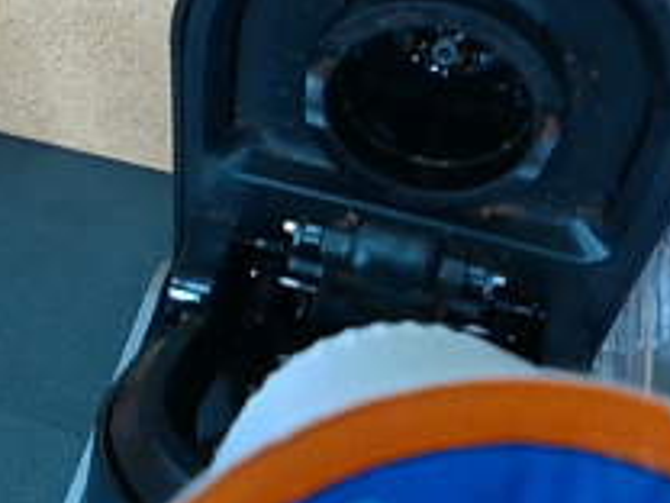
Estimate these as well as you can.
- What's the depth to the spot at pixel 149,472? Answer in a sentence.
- I'd say 19.8 centimeters.
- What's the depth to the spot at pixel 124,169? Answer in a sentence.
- I'd say 65.0 centimeters.
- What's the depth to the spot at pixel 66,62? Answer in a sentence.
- I'd say 60.6 centimeters.
